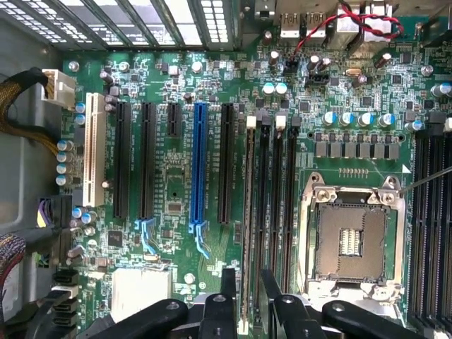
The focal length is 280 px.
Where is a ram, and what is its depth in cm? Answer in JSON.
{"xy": [248, 212], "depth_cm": 21.3}
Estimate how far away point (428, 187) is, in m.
0.203
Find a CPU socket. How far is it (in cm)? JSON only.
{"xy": [351, 236], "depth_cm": 20.8}
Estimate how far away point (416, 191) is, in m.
0.203
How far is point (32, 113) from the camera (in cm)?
20.6
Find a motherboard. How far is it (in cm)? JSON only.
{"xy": [169, 183], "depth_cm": 22.0}
